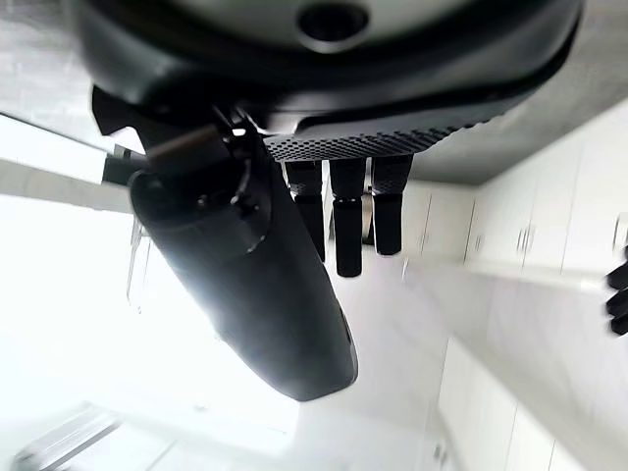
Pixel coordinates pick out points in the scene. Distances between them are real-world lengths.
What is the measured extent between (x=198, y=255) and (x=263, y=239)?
0.015m

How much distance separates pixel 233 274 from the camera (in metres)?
0.072

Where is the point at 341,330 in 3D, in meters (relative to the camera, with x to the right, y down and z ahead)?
(0.010, 0.028, 0.097)

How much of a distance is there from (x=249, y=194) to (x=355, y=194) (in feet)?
0.293

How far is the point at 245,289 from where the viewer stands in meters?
0.075

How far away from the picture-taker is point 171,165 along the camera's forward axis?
0.062 metres

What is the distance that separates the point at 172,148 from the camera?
61 millimetres

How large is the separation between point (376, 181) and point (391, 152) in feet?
0.139

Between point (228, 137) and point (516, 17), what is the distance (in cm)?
5.6

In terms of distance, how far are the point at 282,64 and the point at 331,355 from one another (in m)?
0.079

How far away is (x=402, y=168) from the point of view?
0.469 ft

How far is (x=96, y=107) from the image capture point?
56mm

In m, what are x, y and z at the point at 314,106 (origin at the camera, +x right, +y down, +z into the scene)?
(0.000, -0.029, 0.062)

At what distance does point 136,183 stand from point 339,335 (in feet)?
0.228

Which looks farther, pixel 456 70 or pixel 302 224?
pixel 302 224

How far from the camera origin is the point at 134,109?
2.31 inches

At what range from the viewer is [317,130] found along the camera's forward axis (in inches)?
2.77

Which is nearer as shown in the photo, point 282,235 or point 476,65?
point 476,65

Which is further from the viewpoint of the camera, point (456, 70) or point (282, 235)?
point (282, 235)

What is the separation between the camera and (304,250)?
8.0cm

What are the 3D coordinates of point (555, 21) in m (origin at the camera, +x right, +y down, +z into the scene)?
(0.045, -0.041, 0.054)
